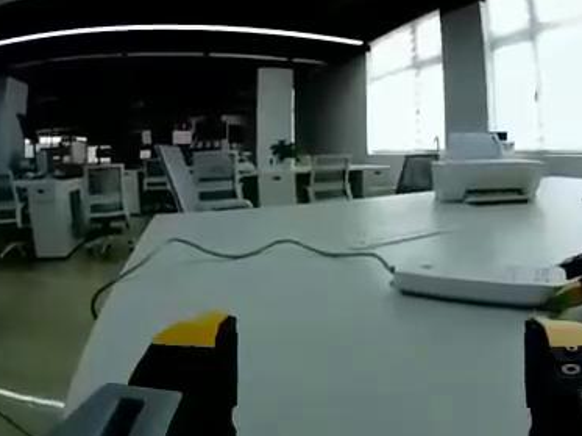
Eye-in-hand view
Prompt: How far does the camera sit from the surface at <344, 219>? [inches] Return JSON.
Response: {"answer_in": 36.9}

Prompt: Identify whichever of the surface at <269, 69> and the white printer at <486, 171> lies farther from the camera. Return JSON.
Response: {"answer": "surface at <269, 69>"}

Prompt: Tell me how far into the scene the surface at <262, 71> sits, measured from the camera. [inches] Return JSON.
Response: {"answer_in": 220.8}

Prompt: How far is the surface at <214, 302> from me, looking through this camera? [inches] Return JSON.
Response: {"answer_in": 17.0}

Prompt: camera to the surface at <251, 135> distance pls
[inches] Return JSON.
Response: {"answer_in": 232.7}

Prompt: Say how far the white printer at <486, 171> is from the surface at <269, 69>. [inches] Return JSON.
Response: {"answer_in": 212.5}

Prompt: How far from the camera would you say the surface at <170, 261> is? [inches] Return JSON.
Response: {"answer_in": 23.3}

